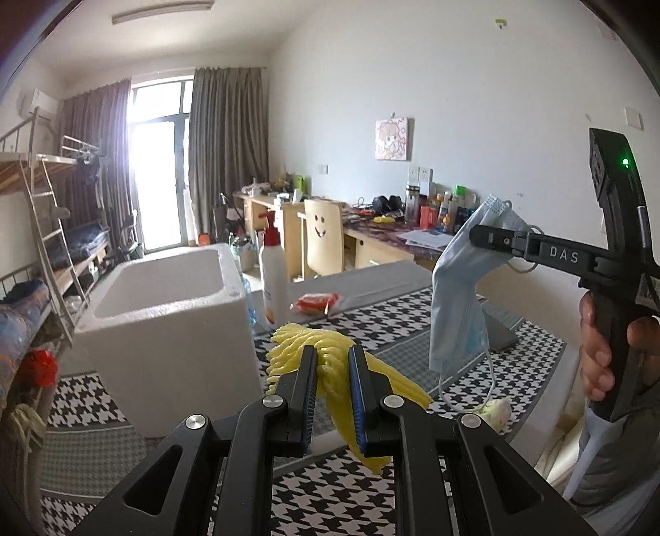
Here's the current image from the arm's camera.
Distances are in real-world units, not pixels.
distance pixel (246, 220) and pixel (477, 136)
That's roughly 2.5m.
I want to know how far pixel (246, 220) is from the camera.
Roughly 2.8m.
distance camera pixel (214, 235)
Close to 3.2m.
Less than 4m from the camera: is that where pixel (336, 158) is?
yes
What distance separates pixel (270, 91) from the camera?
It's roughly 2.8m from the lens.
